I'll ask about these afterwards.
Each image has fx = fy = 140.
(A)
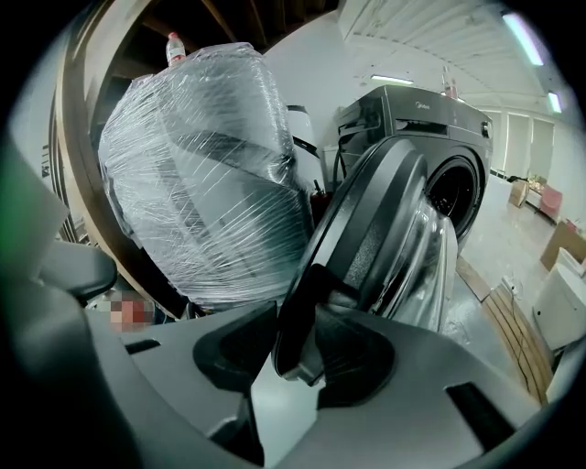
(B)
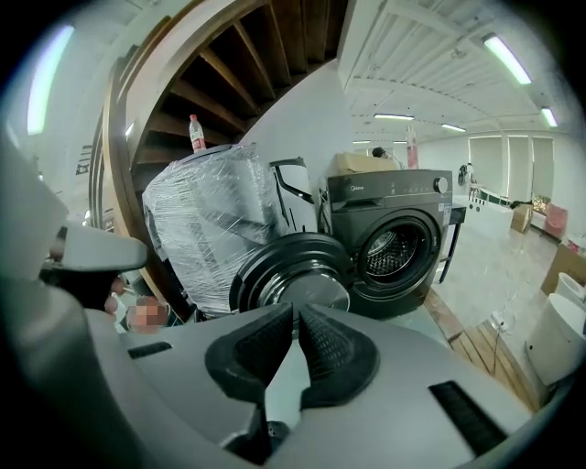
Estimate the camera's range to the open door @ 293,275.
Approximately 38.6 cm.
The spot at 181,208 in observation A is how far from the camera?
Approximately 29.7 cm.
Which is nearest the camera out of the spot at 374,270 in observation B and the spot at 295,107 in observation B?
Closer: the spot at 374,270 in observation B
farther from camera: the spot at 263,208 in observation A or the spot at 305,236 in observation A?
The farther one is the spot at 305,236 in observation A.
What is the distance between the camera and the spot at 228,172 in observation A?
28.7 cm.
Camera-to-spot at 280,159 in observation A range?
I'd estimate 33.7 cm.
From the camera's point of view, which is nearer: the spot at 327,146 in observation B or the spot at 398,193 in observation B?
The nearer one is the spot at 398,193 in observation B.
